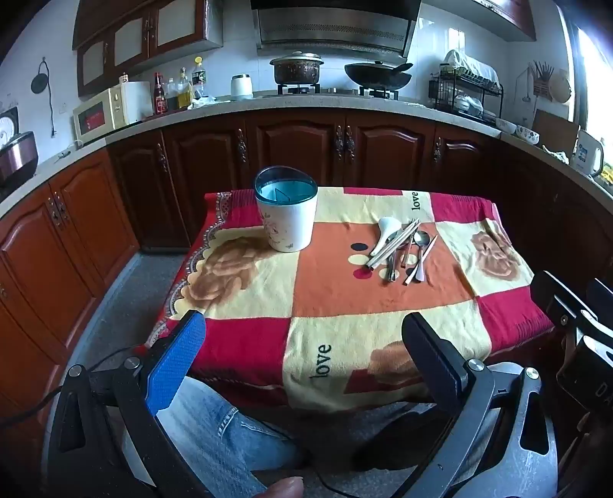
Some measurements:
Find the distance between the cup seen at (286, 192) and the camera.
Roughly 481 millimetres.
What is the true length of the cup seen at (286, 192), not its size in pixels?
Roughly 177 millimetres.
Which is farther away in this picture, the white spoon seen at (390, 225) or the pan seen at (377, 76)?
The pan.
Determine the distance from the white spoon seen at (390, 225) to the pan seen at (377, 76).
Roughly 804 millimetres.
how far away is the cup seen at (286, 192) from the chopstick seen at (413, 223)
Roughly 311 millimetres.
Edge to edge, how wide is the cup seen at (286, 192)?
Roughly 103 millimetres.
